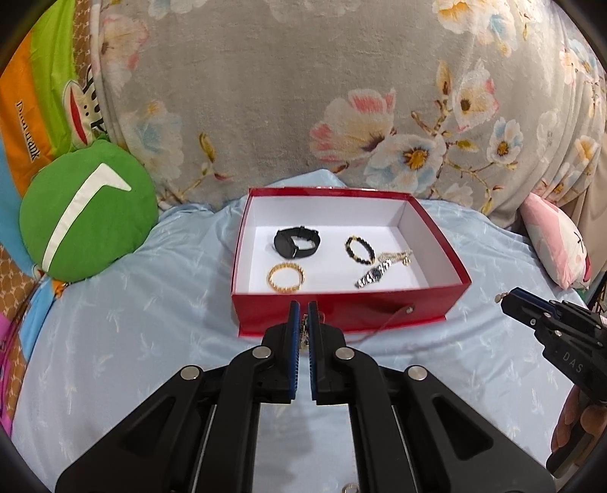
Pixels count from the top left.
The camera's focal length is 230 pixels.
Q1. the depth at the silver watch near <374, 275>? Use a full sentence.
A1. Relative to the camera, the silver watch near <374, 275> sits at a depth of 38 centimetres.

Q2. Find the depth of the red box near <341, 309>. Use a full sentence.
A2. The depth of the red box near <341, 309> is 26 centimetres.

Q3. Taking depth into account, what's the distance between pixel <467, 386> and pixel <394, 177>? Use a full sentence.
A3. The Euclidean distance from pixel <467, 386> to pixel <394, 177> measures 48 centimetres.

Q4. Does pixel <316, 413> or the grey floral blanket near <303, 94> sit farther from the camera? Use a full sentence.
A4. Comparing how far pixel <316, 413> and the grey floral blanket near <303, 94> are from the camera, the farther is the grey floral blanket near <303, 94>.

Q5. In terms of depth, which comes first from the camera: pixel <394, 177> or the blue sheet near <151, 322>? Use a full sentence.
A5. For pixel <394, 177> versus the blue sheet near <151, 322>, closer to the camera is the blue sheet near <151, 322>.

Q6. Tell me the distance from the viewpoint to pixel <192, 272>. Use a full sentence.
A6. Along the camera's viewing axis, pixel <192, 272> is 37 centimetres out.

